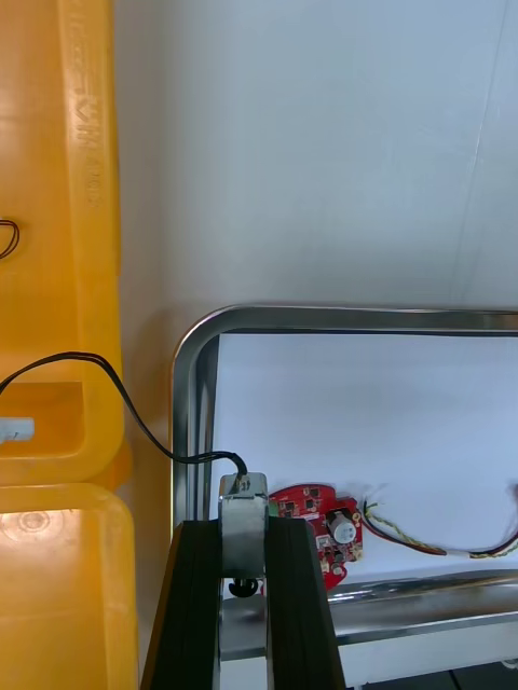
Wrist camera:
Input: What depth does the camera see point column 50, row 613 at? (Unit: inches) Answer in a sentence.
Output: Point column 50, row 613 has a depth from the camera of 11.3 inches.
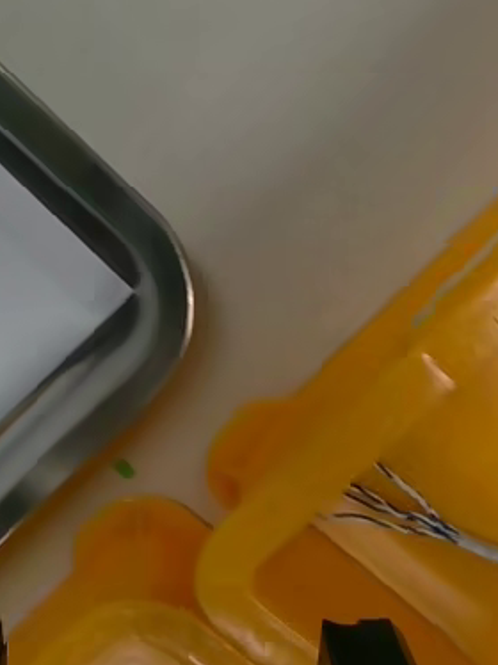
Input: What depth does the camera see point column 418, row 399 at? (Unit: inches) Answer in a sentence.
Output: Point column 418, row 399 has a depth from the camera of 7.0 inches.
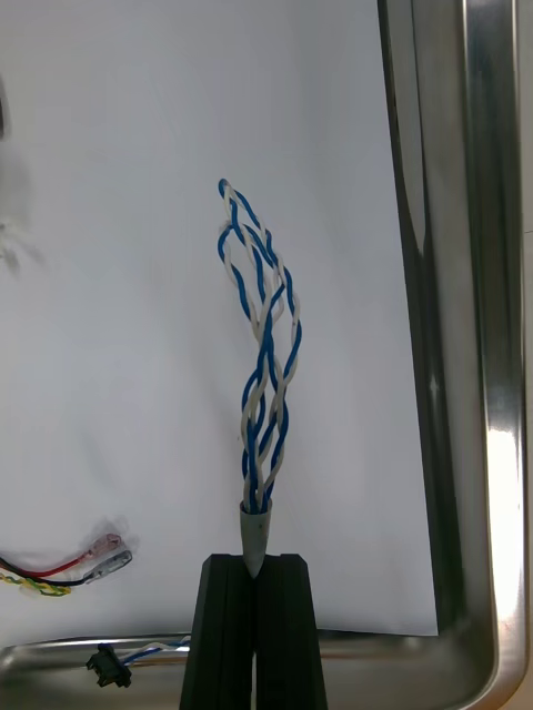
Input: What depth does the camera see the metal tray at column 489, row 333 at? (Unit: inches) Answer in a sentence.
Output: The metal tray at column 489, row 333 has a depth from the camera of 4.5 inches.
